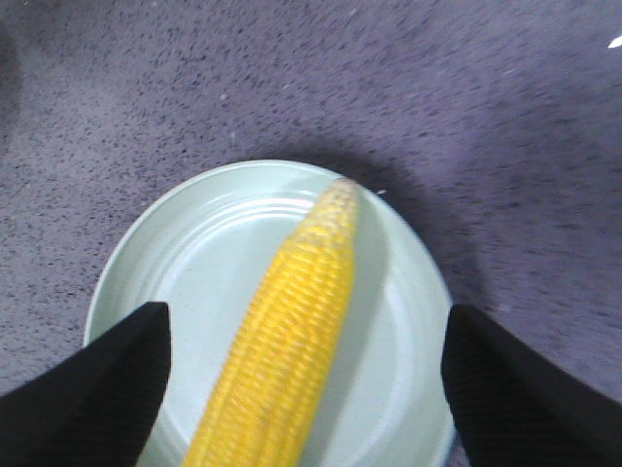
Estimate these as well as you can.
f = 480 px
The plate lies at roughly 272 mm from the camera.
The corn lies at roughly 207 mm from the camera.
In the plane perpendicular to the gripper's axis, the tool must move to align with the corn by 23 mm left and 86 mm down.
